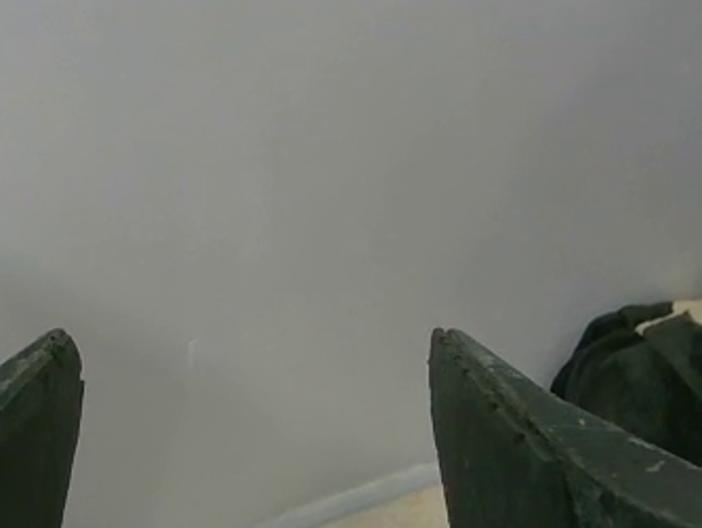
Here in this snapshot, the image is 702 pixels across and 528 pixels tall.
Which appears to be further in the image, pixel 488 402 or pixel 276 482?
pixel 276 482

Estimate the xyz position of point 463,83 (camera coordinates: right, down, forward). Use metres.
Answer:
(0.072, -0.119, 0.547)

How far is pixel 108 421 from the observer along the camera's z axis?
0.677 m

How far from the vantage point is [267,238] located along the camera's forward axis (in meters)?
0.595

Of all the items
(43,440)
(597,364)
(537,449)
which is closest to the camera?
(537,449)

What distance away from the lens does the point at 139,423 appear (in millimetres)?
686

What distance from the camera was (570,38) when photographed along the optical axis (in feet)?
1.778

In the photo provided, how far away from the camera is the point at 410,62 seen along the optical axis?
1.737 ft

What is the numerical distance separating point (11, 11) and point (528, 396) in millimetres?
440

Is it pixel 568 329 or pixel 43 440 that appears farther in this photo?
pixel 568 329

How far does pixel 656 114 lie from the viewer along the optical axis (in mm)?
593

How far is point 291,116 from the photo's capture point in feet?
1.759

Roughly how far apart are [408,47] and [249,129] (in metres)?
0.115

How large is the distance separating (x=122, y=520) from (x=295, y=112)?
1.458 ft

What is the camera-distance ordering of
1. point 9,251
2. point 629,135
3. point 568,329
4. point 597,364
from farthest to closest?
point 568,329
point 597,364
point 629,135
point 9,251

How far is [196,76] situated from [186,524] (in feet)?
1.519

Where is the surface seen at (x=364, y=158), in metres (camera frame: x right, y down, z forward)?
(0.008, -0.072, 0.568)

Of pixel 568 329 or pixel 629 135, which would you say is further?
pixel 568 329

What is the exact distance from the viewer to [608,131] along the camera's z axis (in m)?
0.594

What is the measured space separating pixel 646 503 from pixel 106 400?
2.081 ft

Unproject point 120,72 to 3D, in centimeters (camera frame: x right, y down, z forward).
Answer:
(-14.2, -11.8, 49.2)

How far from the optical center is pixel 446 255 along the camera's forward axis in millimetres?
637

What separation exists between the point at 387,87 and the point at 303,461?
1.221 ft
